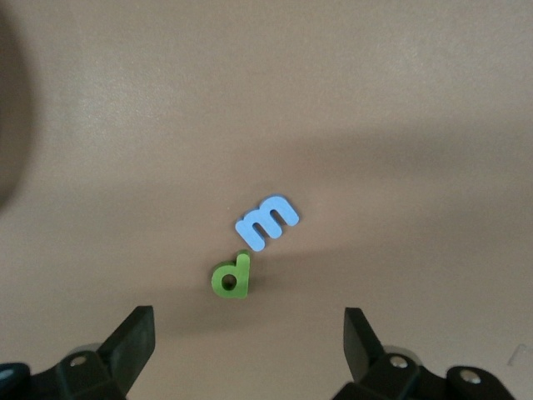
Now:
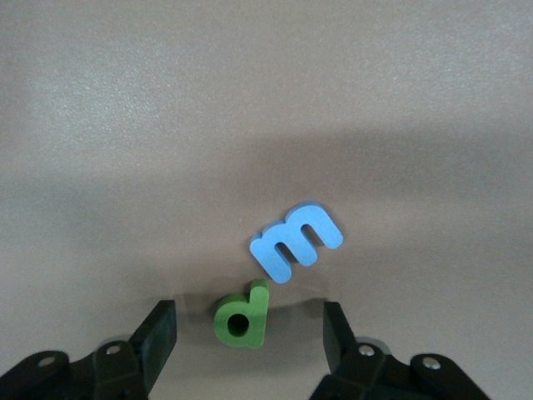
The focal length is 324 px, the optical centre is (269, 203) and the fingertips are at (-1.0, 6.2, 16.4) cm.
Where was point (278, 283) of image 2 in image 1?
[256, 251]
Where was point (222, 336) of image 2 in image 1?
[218, 290]
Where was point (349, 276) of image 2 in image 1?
[306, 245]
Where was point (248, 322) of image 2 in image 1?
[236, 279]
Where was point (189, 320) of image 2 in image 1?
[193, 281]
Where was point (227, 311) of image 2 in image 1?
[221, 272]
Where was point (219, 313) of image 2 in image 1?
[215, 274]
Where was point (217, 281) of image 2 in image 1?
[213, 252]
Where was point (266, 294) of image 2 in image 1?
[248, 259]
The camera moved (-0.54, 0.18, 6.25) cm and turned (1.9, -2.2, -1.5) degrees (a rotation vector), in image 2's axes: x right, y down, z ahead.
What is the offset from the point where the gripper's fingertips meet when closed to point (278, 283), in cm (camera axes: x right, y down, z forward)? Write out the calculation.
Same point in image 1: (256, 251)
Lens distortion: small
Without the rotation = (256, 251) rotated by (-1.9, 2.2, 1.5) degrees = (267, 262)
Disparity in y = 262 − 283 = -21 px
Pixels from centre = 262 − 203 = 59 px
Depth = (focal length × move down − pixels from centre × move ahead) / disparity = (324 × 0.18 − 59 × 6.25) / (-21) = (58.32 − 368.75) / (-21) = -310.43 / (-21) = 14.8 cm
Right of the camera = (x − centre x) × depth / focal length = (278 − 269) × 14.8 / 324 = 0.4 cm
Down from the camera = (y − centre y) × depth / focal length = (283 − 203) × 14.8 / 324 = 3.7 cm
Offset = (right, down, depth) − fingertips = (0.4, 3.7, 14.8) − (-1.0, 6.2, 16.4) = (1.4, -2.5, -1.6) cm
Between the fingers? no
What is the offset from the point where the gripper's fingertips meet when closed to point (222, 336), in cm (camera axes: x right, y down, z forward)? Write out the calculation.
Same point in image 1: (218, 290)
Lens distortion: small
Without the rotation = (218, 290) rotated by (-1.9, 2.2, 1.5) degrees = (228, 300)
Disparity in y = 300 − 336 = -36 px
Pixels from centre = 300 − 203 = 97 px
Depth = (focal length × move down − pixels from centre × move ahead) / disparity = (324 × 0.18 − 97 × 6.25) / (-36) = (58.32 − 606.25) / (-36) = -547.93 / (-36) = 15.2 cm
Right of the camera = (x − centre x) × depth / focal length = (222 − 269) × 15.2 / 324 = -2.2 cm
Down from the camera = (y − centre y) × depth / focal length = (336 − 203) × 15.2 / 324 = 6.2 cm
Offset = (right, down, depth) − fingertips = (-2.2, 6.2, 15.2) − (-1.0, 6.2, 16.4) = (-1.2, 0.0, -1.2) cm
Between the fingers? yes
